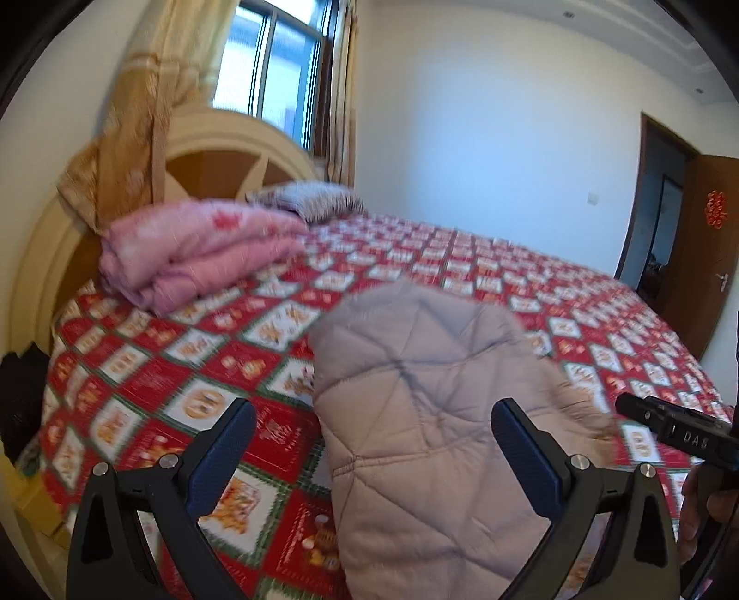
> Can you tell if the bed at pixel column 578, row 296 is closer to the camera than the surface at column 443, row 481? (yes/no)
no
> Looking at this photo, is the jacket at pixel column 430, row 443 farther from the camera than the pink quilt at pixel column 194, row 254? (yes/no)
no
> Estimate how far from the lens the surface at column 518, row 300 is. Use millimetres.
approximately 689 mm
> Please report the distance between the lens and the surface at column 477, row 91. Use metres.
approximately 1.575 m
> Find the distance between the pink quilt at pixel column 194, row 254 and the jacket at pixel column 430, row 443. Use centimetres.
approximately 56.8 cm
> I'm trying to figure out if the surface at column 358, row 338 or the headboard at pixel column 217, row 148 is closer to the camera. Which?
the surface at column 358, row 338
